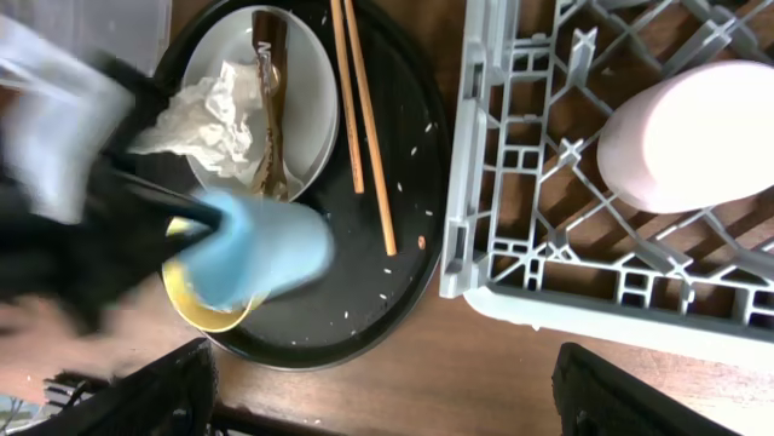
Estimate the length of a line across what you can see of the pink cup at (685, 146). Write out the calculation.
Physical size ~ 6.5 cm
Edges: (685, 72), (685, 211)
Size in pixels = 211 - 72 = 139 px
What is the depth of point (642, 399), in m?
0.066
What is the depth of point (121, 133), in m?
0.188
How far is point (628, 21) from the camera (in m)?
0.255
